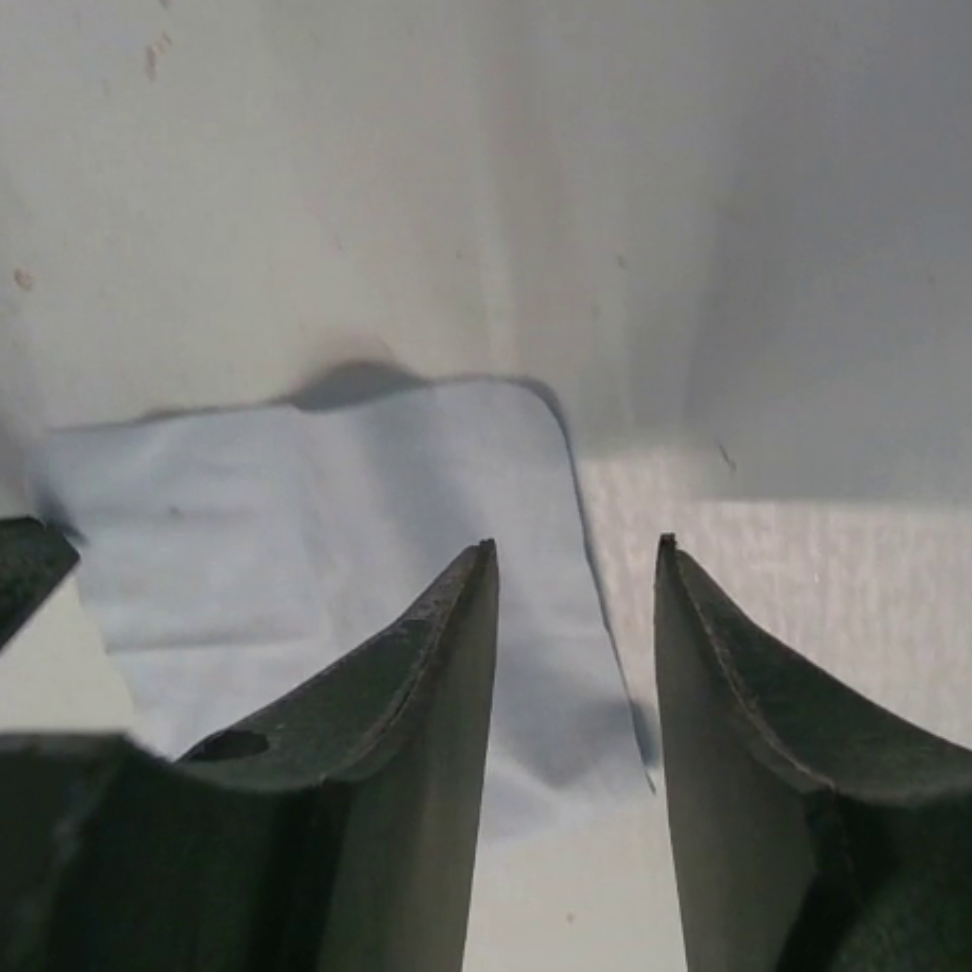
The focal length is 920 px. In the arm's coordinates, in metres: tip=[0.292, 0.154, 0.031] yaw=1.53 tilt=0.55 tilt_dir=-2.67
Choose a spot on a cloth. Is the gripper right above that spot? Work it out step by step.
Cloth: at (272, 521)
Going straight down, the gripper lands at: (608, 508)
Gap right in the image: about -0.073 m
Gap up in the image: about -0.013 m
Image right, in the arm's axes = (cos(yaw), sin(yaw)) = (cos(1.53), sin(1.53)) = (0.041, 0.999)
Image up, in the arm's axes = (-sin(yaw), cos(yaw)) = (-0.999, 0.041)
Move = gap right * image right + gap up * image up = -0.073 * (0.041, 0.999) + (-0.013) * (-0.999, 0.041) = (0.010, -0.073) m
New position = tip + move = (0.292, 0.154) + (0.010, -0.073) = (0.302, 0.081) m
Length of the move = sqrt(0.010^2 + (-0.073)^2) = 0.074 m
Lined up (within 0.02 m)? 0.074 >= 0.02, so no
